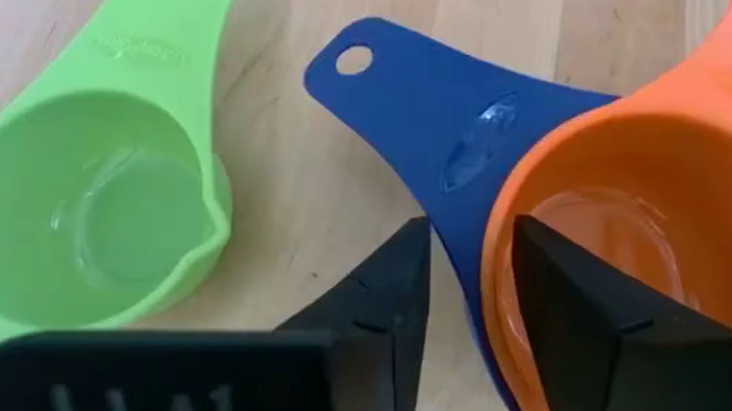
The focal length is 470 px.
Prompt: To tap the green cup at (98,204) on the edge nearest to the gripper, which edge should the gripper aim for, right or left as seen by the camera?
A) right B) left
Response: A)

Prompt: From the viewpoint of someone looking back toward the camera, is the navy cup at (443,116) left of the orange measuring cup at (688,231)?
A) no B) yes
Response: A)

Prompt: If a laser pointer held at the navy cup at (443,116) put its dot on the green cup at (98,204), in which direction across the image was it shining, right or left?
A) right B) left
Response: B)

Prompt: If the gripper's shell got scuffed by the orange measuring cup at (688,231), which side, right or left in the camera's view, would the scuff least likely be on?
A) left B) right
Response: A)

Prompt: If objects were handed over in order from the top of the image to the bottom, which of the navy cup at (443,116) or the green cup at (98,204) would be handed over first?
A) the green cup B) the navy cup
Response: B)

